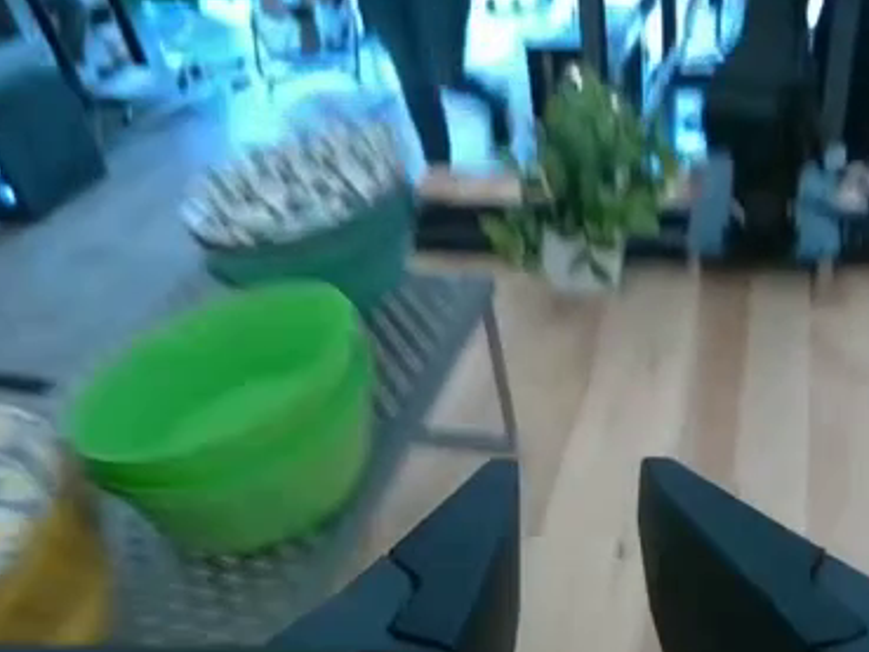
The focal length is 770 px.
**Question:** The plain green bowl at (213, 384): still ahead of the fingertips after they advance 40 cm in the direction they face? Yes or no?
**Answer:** No.

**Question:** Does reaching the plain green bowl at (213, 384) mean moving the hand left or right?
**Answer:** Left.

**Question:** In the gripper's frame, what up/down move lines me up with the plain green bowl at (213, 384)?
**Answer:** Down: 7.0 cm.

